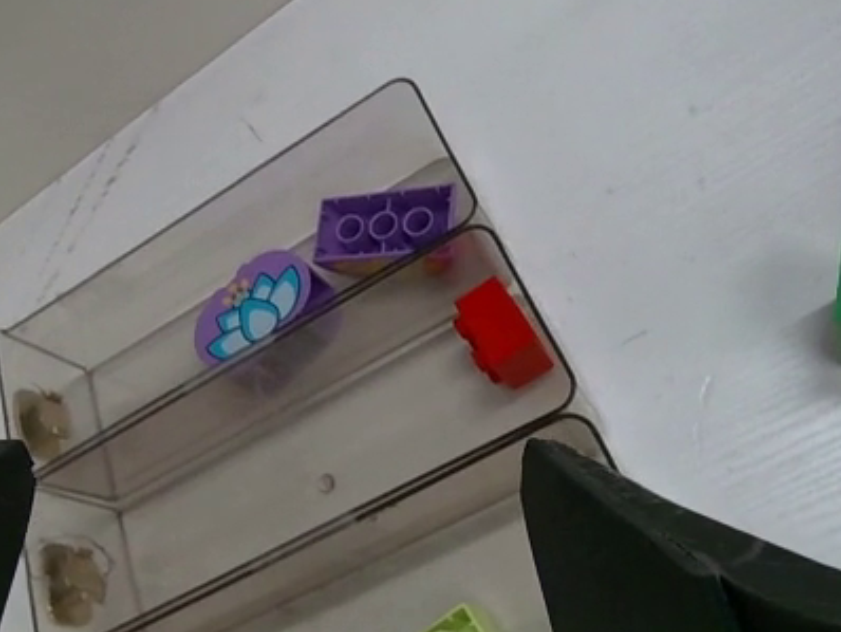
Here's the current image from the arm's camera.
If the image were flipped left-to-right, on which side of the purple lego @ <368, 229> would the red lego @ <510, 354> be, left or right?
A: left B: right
A
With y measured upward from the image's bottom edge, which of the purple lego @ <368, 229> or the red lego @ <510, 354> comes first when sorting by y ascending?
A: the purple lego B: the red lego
B
